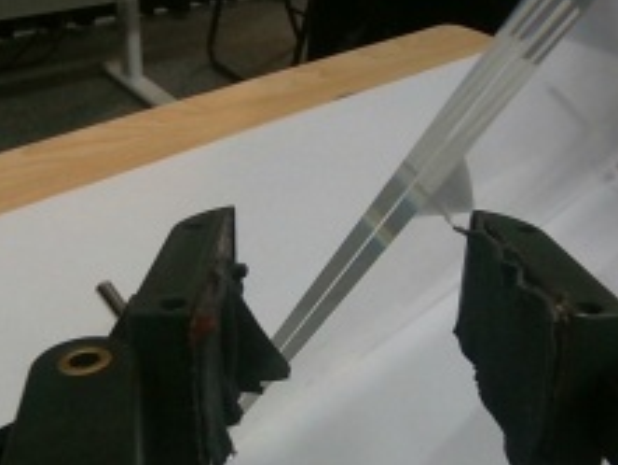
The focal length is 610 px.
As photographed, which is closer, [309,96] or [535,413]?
[535,413]

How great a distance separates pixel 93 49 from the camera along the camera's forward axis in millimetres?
2079

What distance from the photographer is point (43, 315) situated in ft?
0.783

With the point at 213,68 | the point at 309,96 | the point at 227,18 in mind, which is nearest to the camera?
the point at 309,96

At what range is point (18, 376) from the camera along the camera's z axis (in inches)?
8.44

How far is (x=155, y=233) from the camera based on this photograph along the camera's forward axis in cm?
28.8

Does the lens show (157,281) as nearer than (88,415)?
No

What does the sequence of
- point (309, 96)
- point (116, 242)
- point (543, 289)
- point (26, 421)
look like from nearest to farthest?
point (26, 421)
point (543, 289)
point (116, 242)
point (309, 96)

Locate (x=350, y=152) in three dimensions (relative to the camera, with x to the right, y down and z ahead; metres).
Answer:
(0.025, -0.048, 0.371)

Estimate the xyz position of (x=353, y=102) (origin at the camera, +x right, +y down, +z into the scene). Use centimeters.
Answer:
(3.1, -9.2, 43.0)

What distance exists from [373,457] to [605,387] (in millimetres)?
141

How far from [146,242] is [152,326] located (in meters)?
0.216

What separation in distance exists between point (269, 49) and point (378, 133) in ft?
6.411

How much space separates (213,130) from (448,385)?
0.254m

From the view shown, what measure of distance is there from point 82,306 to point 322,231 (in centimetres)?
11.9

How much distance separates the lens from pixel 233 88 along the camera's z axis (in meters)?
0.472

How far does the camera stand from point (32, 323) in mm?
235

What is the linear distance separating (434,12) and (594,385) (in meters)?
1.230

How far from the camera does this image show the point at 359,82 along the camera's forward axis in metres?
0.510

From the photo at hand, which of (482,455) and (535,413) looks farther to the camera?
(482,455)

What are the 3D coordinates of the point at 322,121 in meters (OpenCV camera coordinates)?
(0.009, -0.073, 0.401)

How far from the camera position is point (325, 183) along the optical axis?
13.40 inches

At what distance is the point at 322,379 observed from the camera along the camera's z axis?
22.9cm
